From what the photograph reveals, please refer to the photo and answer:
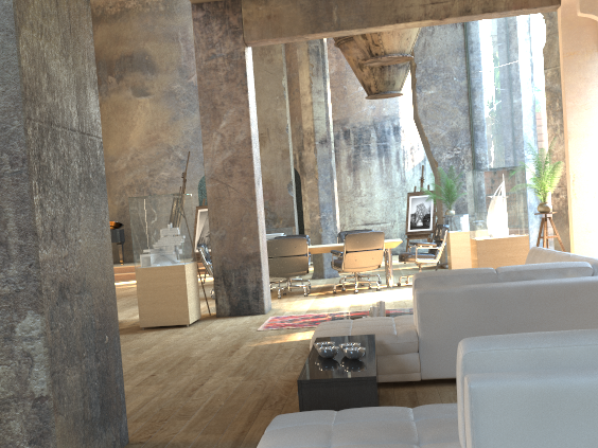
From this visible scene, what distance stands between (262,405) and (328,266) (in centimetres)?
1182

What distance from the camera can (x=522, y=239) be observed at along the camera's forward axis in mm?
11219

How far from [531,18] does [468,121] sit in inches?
911

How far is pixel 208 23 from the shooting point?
37.7ft

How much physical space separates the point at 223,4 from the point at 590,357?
30.7 ft

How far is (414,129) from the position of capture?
82.7ft

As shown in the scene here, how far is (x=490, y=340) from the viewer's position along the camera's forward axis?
2867mm

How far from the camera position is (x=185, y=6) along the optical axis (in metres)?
25.5

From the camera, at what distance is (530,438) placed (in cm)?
270

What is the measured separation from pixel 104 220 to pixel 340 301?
313 inches

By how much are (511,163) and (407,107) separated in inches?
820

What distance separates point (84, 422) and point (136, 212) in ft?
120

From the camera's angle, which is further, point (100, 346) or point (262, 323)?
point (262, 323)

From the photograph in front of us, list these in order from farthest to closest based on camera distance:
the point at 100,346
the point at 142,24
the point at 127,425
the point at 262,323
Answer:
1. the point at 142,24
2. the point at 262,323
3. the point at 127,425
4. the point at 100,346

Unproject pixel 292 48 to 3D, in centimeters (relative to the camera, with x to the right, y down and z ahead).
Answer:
(-21, -465, 2523)

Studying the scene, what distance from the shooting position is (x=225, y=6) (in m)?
11.5

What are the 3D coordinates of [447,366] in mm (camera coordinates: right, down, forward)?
(938, 910, 5976)

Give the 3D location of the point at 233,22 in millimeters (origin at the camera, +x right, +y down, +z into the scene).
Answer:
(-801, -2433, 11459)

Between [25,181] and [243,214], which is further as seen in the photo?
[243,214]

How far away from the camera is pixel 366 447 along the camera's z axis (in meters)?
3.01

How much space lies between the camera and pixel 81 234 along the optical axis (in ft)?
14.4

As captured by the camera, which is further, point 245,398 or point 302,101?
point 302,101

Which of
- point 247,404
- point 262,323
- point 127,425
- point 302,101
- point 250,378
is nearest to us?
point 127,425
